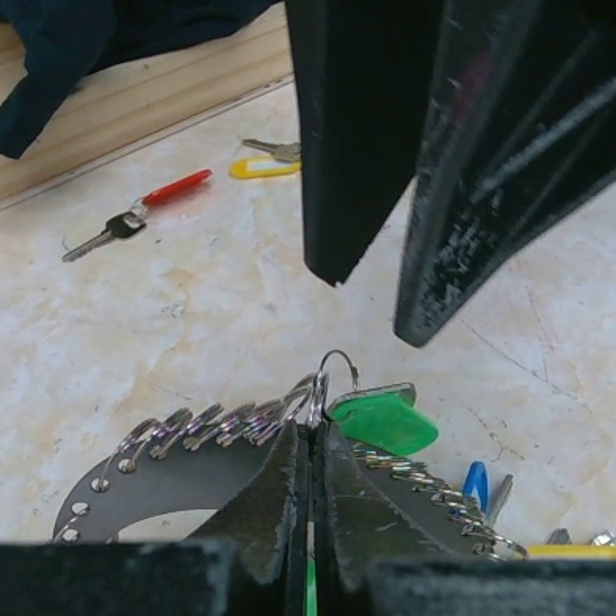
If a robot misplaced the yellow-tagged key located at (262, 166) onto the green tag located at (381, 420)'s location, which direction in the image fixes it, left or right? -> Left.
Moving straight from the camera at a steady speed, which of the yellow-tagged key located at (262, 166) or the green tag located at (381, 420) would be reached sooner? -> The green tag.
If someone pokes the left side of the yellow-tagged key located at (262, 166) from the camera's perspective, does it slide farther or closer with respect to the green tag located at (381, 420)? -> Closer.
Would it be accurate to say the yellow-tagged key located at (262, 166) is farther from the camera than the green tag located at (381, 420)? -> Yes.
